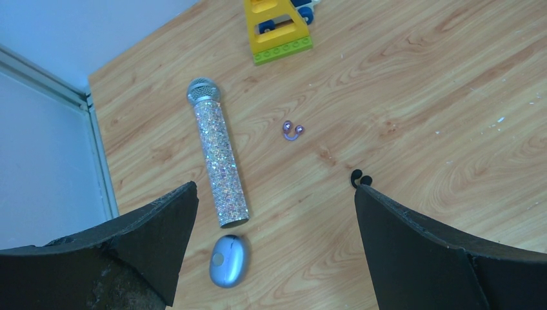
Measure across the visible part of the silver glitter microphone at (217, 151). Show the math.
Actual size ≈ 3.9 cm
Edge pixels: (204, 155), (231, 148)
Size in the image = √((231 - 204)² + (155 - 148)²) = 28 px
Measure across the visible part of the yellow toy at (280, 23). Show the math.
Actual size ≈ 8.2 cm
Edge pixels: (248, 33), (302, 18)
Size in the image = √((302 - 248)² + (33 - 18)²) = 56 px
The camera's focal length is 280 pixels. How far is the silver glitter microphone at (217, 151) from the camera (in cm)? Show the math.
Distance = focal length · actual size / size in the image = 280 · 3.9 / 28 = 39.0 cm
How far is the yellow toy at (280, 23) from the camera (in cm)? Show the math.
Distance = focal length · actual size / size in the image = 280 · 8.2 / 56 = 41.0 cm
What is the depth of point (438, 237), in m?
0.081
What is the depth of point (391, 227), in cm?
10.3
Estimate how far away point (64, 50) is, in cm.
51.4
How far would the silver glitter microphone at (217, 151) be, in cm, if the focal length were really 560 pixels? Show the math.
Distance = focal length · actual size / size in the image = 560 · 3.9 / 28 = 78.0 cm
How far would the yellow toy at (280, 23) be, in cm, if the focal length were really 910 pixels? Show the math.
Distance = focal length · actual size / size in the image = 910 · 8.2 / 56 = 133.2 cm
